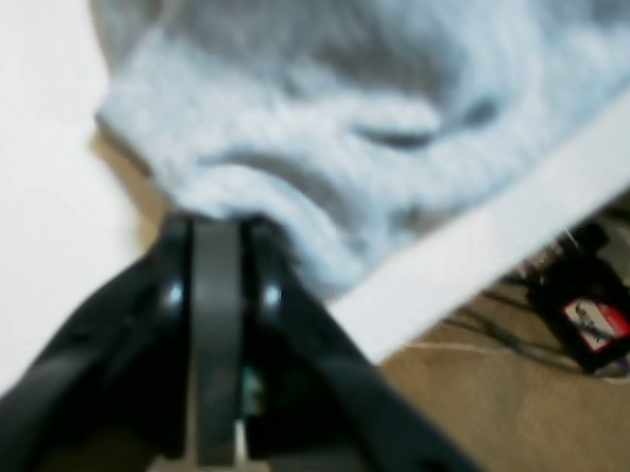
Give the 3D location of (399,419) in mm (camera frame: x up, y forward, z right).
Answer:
(-22, 70, 10)

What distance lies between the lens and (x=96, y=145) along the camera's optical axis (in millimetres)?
107

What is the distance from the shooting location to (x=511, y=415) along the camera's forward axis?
37.05 inches

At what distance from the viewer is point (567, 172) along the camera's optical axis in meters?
0.120

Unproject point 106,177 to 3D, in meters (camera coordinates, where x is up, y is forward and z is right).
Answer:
(0.011, 0.108, -0.040)

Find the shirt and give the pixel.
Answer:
(370, 67)

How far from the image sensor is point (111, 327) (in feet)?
0.266

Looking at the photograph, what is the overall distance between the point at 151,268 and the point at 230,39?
1.73 inches

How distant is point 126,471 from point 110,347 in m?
0.023

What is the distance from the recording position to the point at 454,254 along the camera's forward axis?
0.122m

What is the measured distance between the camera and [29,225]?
4.27 inches

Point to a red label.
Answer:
[592, 321]

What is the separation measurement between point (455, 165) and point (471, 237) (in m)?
0.015

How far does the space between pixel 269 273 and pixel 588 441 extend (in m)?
1.005

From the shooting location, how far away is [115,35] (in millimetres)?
102

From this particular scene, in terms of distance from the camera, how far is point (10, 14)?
9.9cm

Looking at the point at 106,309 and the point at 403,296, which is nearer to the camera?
the point at 106,309

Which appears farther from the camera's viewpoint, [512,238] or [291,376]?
[512,238]
